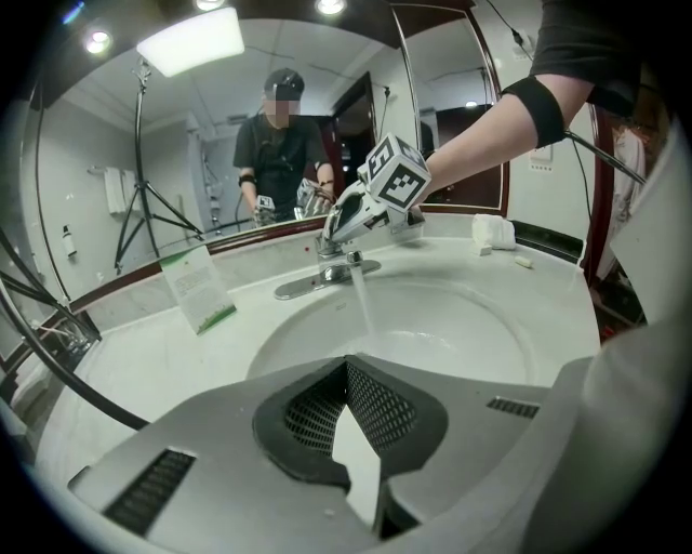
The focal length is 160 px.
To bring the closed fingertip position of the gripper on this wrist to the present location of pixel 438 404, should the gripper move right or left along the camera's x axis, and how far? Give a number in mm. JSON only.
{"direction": "right", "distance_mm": 29}

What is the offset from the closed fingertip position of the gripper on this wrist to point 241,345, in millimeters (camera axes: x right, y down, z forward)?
(-162, 54, 104)

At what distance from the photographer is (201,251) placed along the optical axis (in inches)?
9.79

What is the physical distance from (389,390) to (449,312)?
0.32 metres

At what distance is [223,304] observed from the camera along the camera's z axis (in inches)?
10.71

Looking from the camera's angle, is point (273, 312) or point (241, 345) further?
point (273, 312)

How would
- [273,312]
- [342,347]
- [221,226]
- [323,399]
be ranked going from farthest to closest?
[221,226], [342,347], [273,312], [323,399]

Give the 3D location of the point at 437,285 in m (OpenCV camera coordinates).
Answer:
(0.211, 0.023, 0.336)

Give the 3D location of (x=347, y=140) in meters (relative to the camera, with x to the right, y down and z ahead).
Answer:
(0.051, -1.556, 1.568)

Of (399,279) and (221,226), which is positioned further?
(221,226)

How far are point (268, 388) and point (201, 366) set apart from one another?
0.21 meters

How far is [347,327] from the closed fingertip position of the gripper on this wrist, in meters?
0.27

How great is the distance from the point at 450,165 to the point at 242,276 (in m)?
0.50

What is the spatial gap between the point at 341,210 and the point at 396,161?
0.16 meters

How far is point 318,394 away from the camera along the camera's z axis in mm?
74

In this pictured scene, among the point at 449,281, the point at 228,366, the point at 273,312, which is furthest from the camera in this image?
the point at 449,281

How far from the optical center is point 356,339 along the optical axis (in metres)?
0.39

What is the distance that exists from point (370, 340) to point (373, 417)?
34.0cm

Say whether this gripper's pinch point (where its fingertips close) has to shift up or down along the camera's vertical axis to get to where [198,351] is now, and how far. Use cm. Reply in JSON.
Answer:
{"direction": "down", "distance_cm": 7.0}

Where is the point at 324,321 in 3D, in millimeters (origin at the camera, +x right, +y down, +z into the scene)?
(-38, 98, 332)

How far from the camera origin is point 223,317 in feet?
0.88

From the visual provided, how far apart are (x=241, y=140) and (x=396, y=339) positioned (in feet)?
4.02

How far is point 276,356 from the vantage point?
0.23 m

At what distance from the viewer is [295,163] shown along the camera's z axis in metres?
0.88

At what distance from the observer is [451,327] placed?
0.971 ft

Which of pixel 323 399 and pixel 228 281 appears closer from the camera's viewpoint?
pixel 323 399

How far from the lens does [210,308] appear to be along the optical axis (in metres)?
0.25
